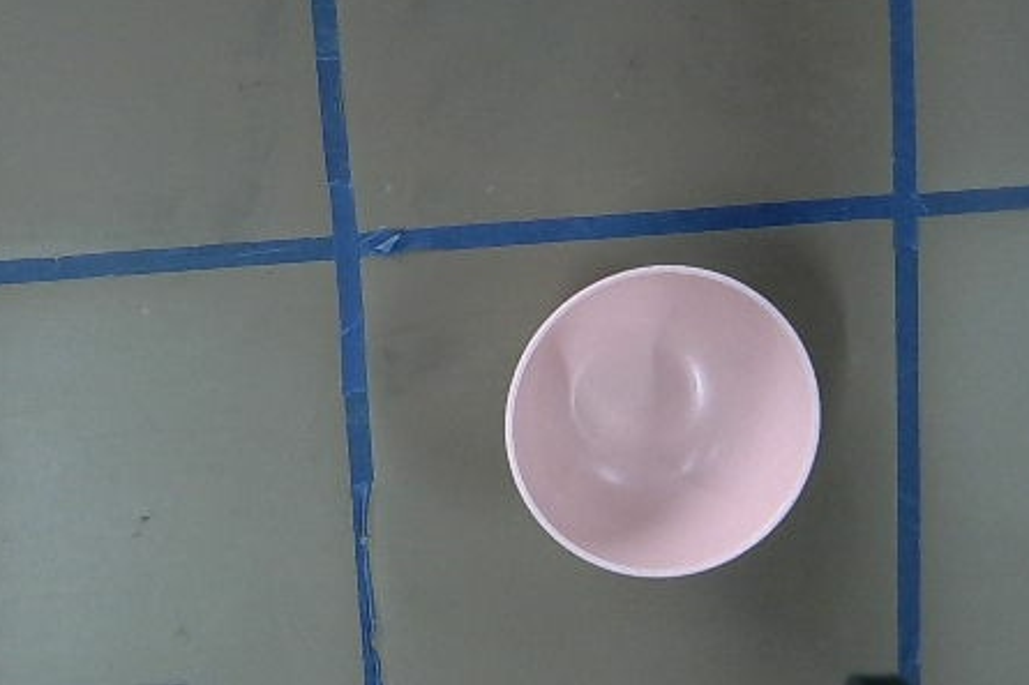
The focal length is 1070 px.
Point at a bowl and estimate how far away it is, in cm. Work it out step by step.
Position in the image: (665, 400)
Edge pixels: (506, 420), (817, 420)
Size in the image = 817 - 506 = 311 px
True size: about 11.7 cm
Distance = focal length * true size / size in the image = 1070 * 11.7 / 311 = 40.3 cm
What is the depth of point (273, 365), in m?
0.443
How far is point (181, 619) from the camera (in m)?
0.456
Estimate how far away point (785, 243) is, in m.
0.446
